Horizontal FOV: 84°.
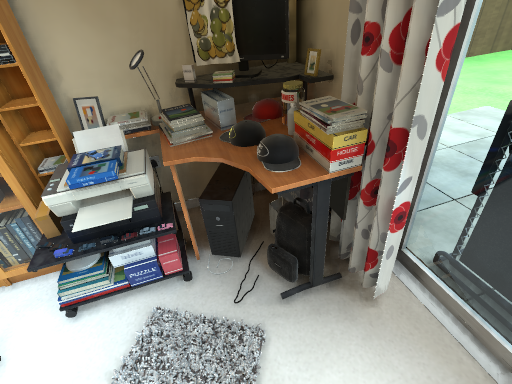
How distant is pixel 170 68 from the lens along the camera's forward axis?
1.57 m

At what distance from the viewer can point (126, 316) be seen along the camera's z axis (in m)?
1.39

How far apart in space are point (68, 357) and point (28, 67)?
1.30m

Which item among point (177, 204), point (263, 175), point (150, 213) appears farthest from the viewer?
point (177, 204)

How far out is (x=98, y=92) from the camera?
4.996 feet

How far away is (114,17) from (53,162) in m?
0.80

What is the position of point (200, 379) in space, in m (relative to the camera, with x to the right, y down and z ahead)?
(-0.219, 0.739, 1.111)

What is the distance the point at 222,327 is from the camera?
1286mm

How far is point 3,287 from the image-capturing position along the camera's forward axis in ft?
5.27

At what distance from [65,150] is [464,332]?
2036 millimetres

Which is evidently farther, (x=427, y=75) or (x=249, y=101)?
(x=249, y=101)

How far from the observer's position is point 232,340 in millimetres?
1226

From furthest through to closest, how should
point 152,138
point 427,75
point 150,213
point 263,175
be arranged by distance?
point 152,138 → point 150,213 → point 263,175 → point 427,75

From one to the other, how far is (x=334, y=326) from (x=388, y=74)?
1.05 metres

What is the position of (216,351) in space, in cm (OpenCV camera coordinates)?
(-16.8, 68.0, 120.2)

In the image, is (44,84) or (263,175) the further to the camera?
(44,84)

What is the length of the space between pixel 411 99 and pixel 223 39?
3.256ft

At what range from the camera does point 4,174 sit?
128.8 cm

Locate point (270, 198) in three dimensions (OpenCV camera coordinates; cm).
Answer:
(10.8, 4.8, 210.5)

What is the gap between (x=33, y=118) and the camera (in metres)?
1.47

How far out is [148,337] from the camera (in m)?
1.29

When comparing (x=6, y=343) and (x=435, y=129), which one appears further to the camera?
(x=6, y=343)

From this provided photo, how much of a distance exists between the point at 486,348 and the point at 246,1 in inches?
71.50
